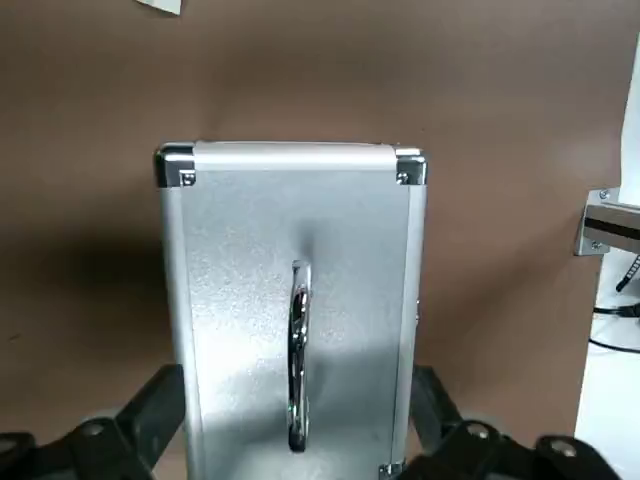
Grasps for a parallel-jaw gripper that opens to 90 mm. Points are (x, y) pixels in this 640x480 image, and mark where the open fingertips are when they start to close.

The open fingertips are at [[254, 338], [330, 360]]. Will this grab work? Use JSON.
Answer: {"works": true}

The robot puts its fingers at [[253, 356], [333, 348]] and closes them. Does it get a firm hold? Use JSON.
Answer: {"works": true}

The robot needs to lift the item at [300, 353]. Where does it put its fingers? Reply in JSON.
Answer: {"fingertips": [[266, 353], [320, 351]]}

